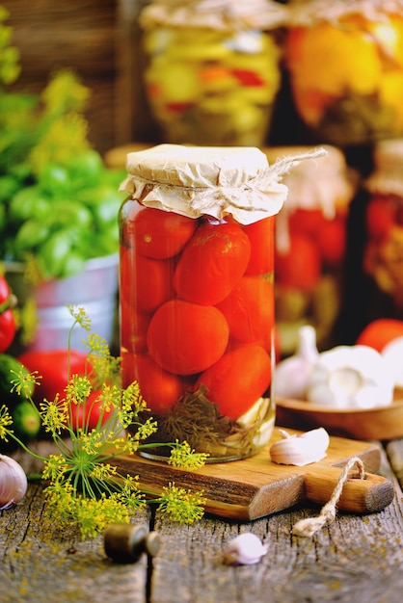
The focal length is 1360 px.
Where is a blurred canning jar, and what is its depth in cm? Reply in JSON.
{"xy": [311, 244], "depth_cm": 109.8}
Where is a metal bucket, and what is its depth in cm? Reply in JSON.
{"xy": [71, 293], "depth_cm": 101.9}
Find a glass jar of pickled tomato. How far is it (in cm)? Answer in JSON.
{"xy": [201, 295], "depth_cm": 77.4}
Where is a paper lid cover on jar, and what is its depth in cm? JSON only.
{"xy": [209, 181], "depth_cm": 76.1}
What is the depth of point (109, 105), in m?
1.281
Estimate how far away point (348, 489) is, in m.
0.768
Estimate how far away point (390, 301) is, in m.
1.087
